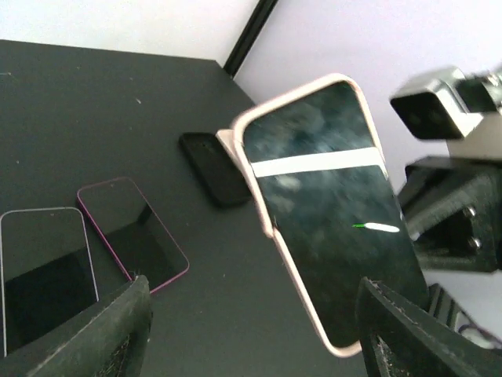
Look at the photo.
Would a small rightward step of the gripper, as seen by the wrist camera, shrink its side-to-side gap to the black handset?
No.
Which way, left or right, would I slide the gripper in a photo edit to move it toward the black handset?
Left.
